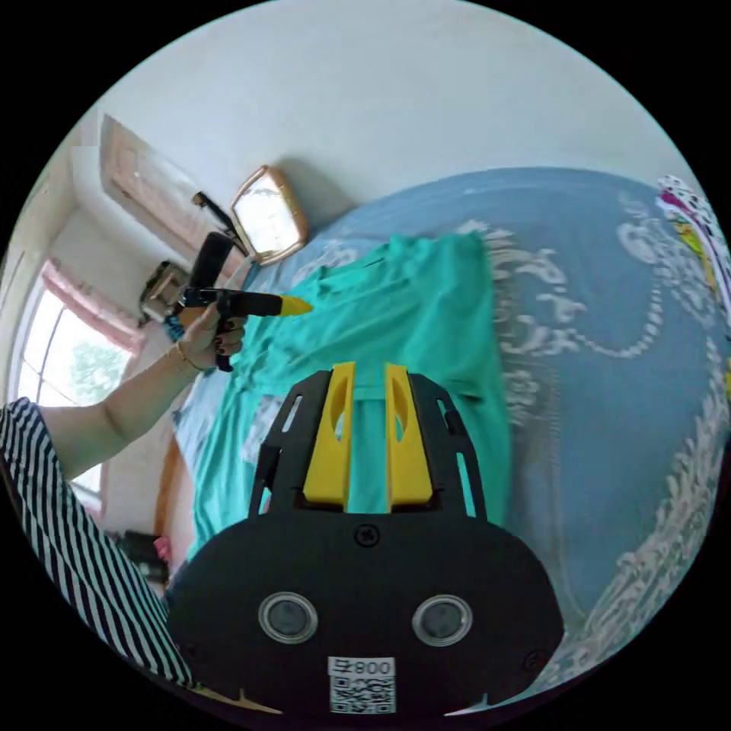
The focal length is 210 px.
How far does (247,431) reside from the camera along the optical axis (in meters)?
0.40

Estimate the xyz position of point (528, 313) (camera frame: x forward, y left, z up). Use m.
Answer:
(0.217, -0.198, 0.071)

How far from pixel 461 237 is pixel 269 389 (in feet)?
1.55

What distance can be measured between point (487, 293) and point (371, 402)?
0.712 ft

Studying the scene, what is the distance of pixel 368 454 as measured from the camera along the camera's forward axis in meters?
0.25

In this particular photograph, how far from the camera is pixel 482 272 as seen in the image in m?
0.27

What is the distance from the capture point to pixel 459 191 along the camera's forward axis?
401mm

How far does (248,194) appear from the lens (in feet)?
2.19

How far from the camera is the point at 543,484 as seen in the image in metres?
0.14

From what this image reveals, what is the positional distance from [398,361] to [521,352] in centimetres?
15.5

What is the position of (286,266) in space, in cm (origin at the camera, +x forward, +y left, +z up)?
(77.0, 33.3, 42.3)

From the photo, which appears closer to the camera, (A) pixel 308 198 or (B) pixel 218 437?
(B) pixel 218 437

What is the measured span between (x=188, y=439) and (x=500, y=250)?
104.5 centimetres

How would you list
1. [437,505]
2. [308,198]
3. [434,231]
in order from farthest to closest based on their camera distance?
[308,198] > [434,231] > [437,505]

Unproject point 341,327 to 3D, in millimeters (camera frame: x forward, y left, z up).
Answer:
(379, 49, 77)

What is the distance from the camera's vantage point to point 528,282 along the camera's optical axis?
229 mm

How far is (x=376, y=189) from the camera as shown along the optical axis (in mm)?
604

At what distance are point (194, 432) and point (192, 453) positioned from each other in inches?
3.20

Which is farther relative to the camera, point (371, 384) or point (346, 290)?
point (346, 290)

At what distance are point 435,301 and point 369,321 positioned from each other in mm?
112

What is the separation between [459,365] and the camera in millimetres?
232

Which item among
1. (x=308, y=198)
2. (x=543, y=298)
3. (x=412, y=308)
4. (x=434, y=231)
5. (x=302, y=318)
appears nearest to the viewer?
(x=543, y=298)

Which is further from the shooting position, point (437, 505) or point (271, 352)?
point (271, 352)
